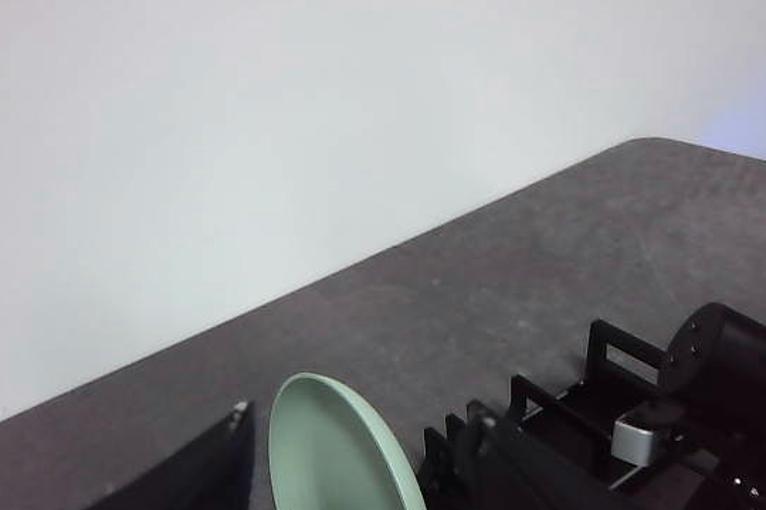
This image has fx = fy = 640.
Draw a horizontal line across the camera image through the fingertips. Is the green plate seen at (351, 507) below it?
yes

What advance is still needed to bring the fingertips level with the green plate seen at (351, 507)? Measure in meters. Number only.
0.271

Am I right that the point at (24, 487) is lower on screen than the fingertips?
yes

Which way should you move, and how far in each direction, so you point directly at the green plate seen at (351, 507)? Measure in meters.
0.007 to the left, 0.239 down

